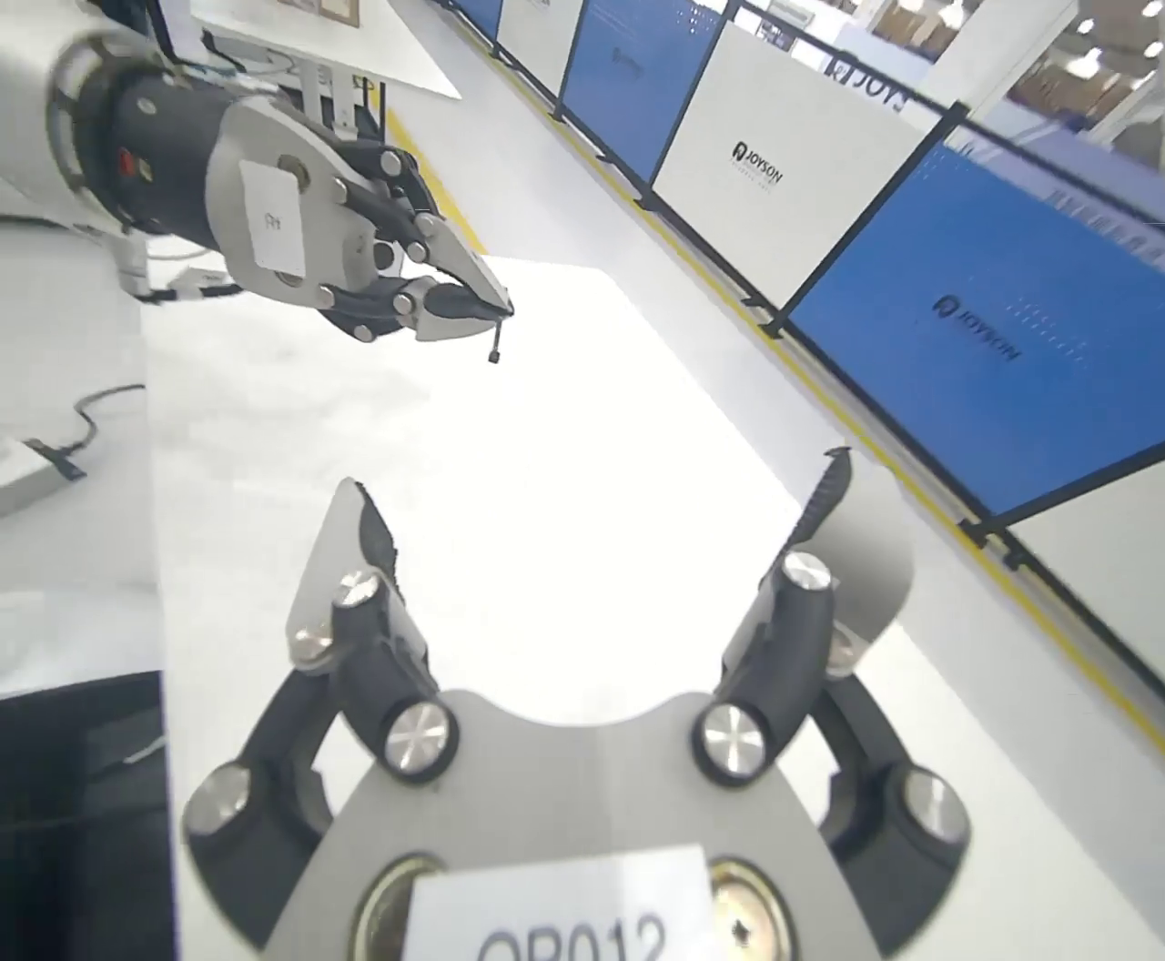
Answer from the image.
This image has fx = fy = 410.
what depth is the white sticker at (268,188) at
18.8 centimeters.
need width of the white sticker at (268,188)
Looks like 2.6 centimeters.
